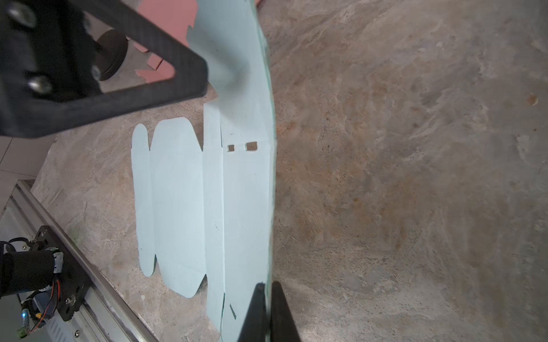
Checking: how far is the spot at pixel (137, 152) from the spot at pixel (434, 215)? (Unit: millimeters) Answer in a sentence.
That's roughly 431 mm.

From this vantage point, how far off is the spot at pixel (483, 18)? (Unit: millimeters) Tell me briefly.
Roughly 198 mm from the viewpoint.

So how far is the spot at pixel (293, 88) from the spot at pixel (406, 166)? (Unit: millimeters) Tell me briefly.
Roughly 162 mm in a straight line.

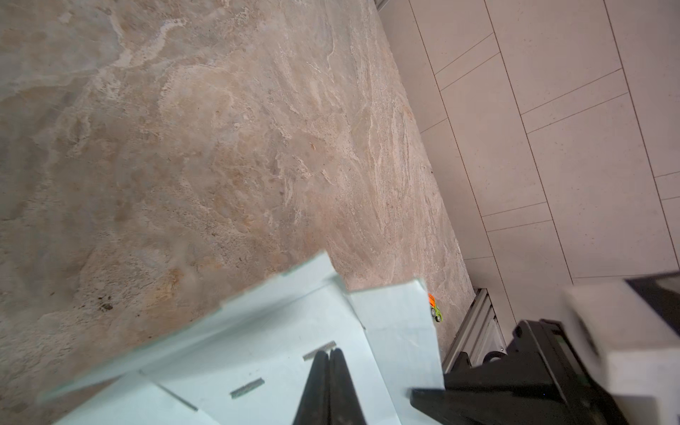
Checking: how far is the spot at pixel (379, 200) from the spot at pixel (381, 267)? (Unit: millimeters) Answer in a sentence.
That's roughly 104 mm.

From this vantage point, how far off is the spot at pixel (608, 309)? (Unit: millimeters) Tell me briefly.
Roughly 94 mm from the viewpoint.

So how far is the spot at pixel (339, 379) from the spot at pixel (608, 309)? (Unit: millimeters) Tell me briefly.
Roughly 111 mm in a straight line.

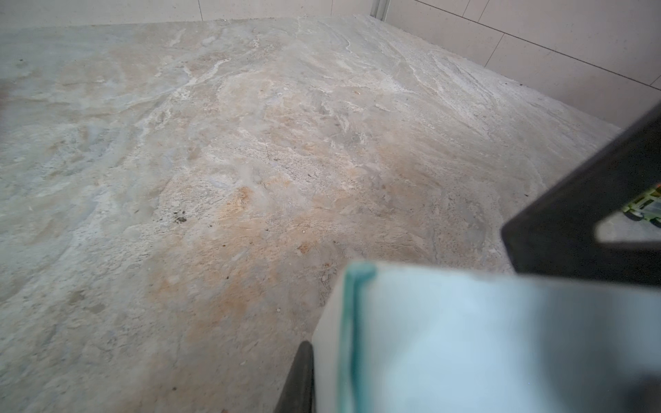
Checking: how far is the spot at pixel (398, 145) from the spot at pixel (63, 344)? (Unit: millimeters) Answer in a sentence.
That's roughly 277 mm.

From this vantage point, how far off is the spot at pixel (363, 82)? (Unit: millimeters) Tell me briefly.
Roughly 332 mm from the viewpoint.

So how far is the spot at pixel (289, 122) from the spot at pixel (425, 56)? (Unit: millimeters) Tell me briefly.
Roughly 371 mm in a straight line.

